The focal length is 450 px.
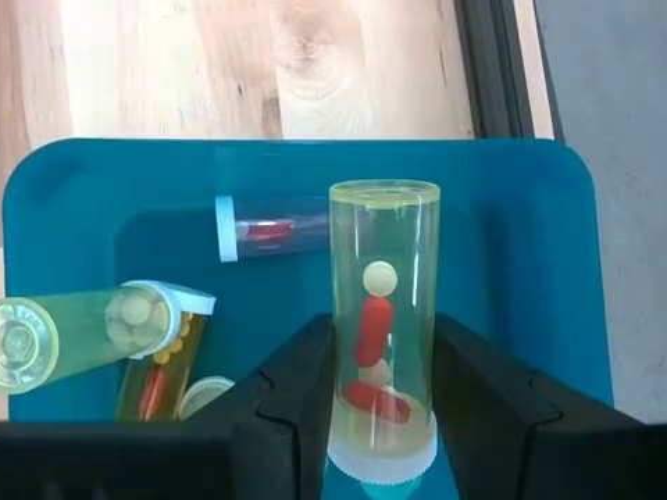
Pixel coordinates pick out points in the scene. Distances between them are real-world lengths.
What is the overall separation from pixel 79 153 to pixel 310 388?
102 mm

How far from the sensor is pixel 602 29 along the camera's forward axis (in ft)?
4.08

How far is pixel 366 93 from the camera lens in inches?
8.44

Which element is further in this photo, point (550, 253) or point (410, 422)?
point (550, 253)

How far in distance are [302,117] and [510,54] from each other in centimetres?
10.2

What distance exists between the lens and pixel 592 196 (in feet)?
0.52

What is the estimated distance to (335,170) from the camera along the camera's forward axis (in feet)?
0.53

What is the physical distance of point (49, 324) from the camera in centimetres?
10.7

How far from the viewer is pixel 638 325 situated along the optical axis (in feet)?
3.95

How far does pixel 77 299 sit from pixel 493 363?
0.362ft

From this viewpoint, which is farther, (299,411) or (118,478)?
(299,411)

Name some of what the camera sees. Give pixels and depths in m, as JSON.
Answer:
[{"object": "white cap", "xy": [377, 465], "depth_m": 0.094}, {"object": "pale yellow pill bottle", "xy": [74, 334], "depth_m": 0.115}, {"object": "basket", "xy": [74, 181], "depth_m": 0.137}, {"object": "pale yellow-green pill bottle", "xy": [381, 264], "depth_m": 0.089}]

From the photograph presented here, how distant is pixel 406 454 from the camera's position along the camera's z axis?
3.71 inches

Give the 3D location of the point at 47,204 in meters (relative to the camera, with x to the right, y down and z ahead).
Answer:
(-0.085, -0.013, 0.135)

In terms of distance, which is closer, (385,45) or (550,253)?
(550,253)

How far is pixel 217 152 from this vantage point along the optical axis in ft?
0.45

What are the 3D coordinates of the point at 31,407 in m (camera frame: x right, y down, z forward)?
(-0.085, 0.044, 0.127)

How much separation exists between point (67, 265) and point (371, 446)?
11.6 centimetres
